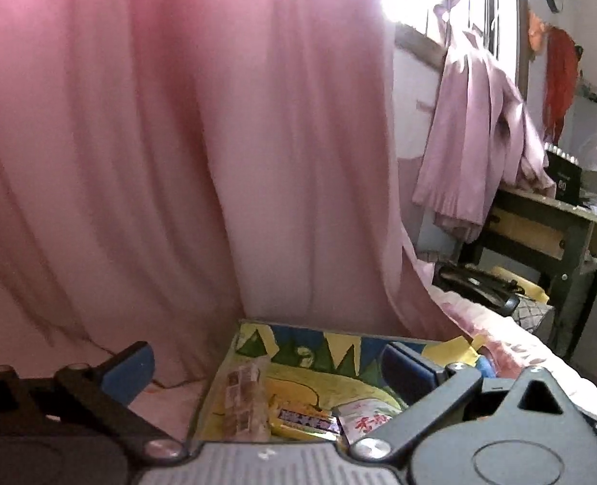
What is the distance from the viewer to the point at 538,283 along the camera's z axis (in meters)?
0.760

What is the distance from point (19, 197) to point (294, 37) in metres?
0.382

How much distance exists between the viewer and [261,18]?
1.149ft

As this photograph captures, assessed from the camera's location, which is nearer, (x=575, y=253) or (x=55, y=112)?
(x=55, y=112)

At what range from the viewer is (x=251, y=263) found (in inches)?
18.32

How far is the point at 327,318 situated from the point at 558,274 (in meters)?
0.623

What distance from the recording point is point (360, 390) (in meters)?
0.426

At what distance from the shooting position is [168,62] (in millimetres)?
388

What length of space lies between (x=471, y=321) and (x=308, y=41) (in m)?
0.486

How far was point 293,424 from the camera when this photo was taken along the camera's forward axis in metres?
0.340

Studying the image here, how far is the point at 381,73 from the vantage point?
1.339 ft

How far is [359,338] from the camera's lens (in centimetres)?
49.9

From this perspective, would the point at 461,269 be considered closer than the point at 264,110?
No

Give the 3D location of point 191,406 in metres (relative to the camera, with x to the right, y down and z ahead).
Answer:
(-0.118, 0.183, 0.355)

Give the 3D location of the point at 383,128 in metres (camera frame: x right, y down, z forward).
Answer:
(0.111, -0.147, 0.436)

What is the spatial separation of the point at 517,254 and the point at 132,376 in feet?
3.163

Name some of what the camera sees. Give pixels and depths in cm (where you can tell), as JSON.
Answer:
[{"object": "pink floral bed cover", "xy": [170, 398], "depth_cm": 35.9}, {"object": "long pink curtain", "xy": [122, 141], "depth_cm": 36.9}, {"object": "long clear-wrapped biscuit bar", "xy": [242, 398]}]

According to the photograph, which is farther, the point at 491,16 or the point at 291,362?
the point at 491,16
